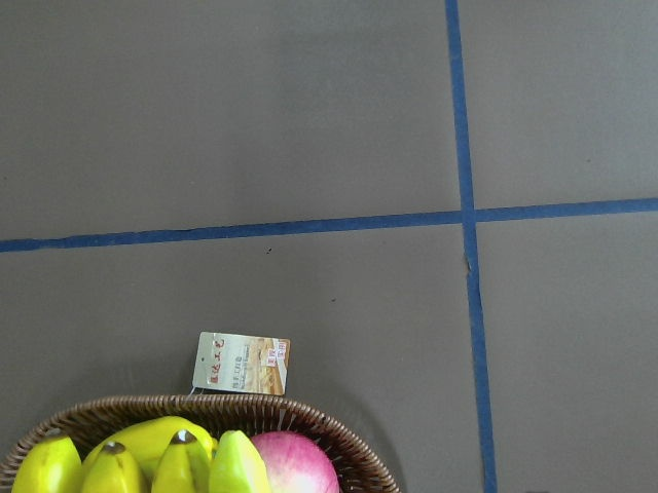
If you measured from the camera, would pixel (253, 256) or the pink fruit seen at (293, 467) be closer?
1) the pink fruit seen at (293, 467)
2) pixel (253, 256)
1

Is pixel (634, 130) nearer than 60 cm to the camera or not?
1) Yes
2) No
1

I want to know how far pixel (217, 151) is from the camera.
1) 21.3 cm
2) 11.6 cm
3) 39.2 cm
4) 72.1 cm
3

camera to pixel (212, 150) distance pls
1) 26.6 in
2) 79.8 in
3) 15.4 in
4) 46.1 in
3

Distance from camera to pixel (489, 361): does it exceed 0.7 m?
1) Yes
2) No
2

